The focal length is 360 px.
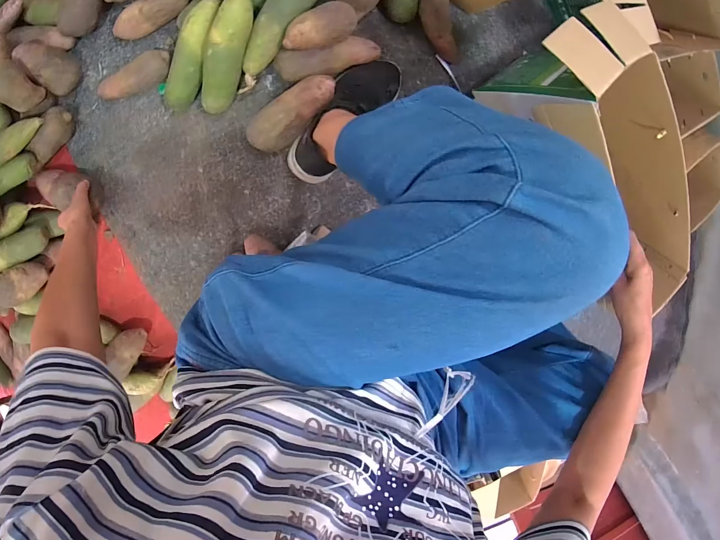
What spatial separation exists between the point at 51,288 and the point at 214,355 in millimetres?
207

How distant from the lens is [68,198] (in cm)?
42.6

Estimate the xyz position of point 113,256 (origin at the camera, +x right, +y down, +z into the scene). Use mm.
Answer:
(-478, -33, 571)

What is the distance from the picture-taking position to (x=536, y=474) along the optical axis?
0.836m

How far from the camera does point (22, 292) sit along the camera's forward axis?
42.3 centimetres

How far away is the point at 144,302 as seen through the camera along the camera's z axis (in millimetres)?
631

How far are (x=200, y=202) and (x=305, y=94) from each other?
0.269m

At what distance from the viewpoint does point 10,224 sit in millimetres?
394

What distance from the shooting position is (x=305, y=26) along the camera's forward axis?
1.237 feet

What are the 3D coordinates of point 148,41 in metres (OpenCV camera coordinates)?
(-0.337, -0.395, 0.424)

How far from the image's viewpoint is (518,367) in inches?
16.72

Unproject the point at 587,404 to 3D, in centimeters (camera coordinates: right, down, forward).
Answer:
(29.8, 16.3, 36.1)

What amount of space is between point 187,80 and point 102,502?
0.536 m

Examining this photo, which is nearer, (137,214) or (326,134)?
(326,134)

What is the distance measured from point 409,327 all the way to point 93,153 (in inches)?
24.09

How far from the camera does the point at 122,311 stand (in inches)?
24.65

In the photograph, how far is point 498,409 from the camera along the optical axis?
1.306 ft

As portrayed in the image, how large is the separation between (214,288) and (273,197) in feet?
0.986

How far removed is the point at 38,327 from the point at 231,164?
1.343 feet
